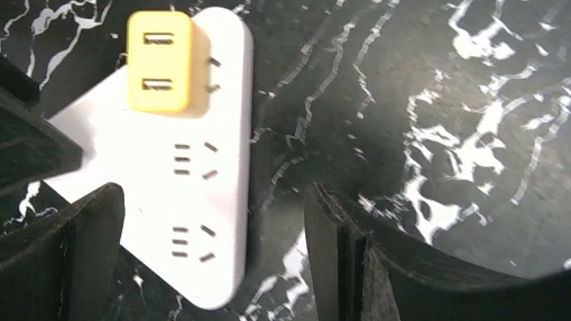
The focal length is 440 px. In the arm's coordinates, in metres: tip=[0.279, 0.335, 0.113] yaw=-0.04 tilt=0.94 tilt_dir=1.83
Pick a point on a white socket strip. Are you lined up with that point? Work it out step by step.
White socket strip: at (181, 170)
Spot straight below the gripper: (284, 172)
Gap right in the image ~ -0.043 m
Gap up in the image ~ 0.002 m
Image right, in the arm's axes = (cos(yaw), sin(yaw)) = (cos(-0.04), sin(-0.04)) = (0.999, -0.040)
Image up, in the arm's axes = (-sin(yaw), cos(yaw)) = (0.040, 0.999)
Move = gap right * image right + gap up * image up = -0.043 * (0.999, -0.040) + 0.002 * (0.040, 0.999) = (-0.043, 0.004) m
Goal = tip + move = (0.279, 0.335) + (-0.043, 0.004) = (0.236, 0.339) m
Length of the move = sqrt((-0.043)**2 + 0.004**2) = 0.043 m
Lined up (within 0.02 m)? 0.043 >= 0.02, so no
